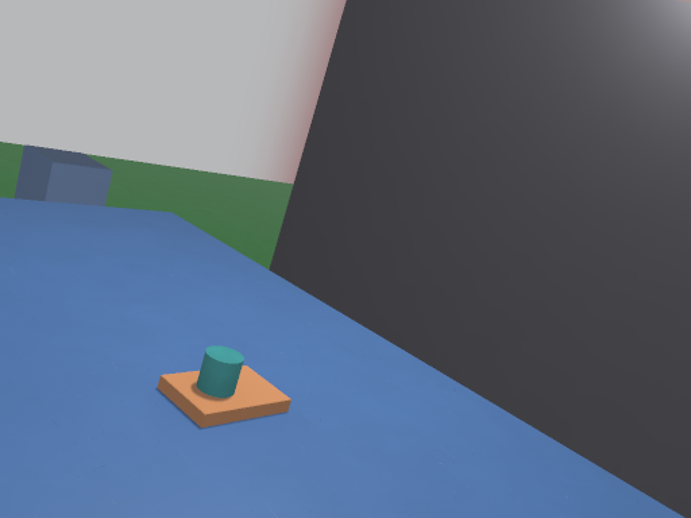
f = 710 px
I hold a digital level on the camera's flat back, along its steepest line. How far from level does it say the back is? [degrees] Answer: About 77°.
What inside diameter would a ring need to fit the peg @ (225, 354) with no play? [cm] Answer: About 2.8cm.
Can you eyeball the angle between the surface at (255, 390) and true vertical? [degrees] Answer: About 90°.
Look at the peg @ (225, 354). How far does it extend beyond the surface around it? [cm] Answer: About 2.7cm.
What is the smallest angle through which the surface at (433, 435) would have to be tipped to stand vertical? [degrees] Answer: About 90°.
